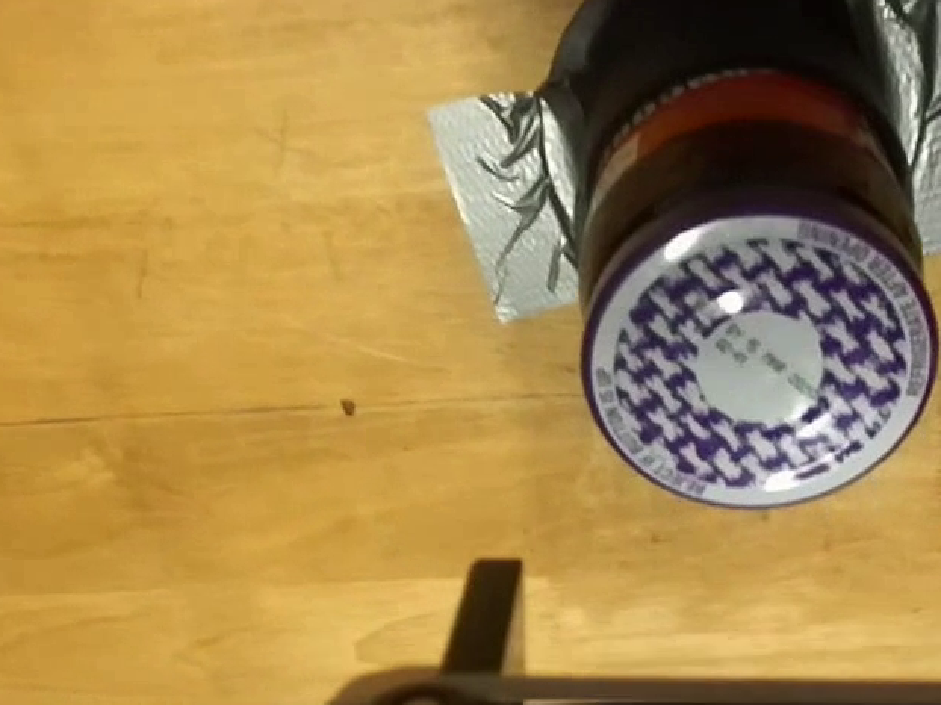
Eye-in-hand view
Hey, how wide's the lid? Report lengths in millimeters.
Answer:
64 mm
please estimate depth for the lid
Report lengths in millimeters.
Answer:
I'd say 204 mm.
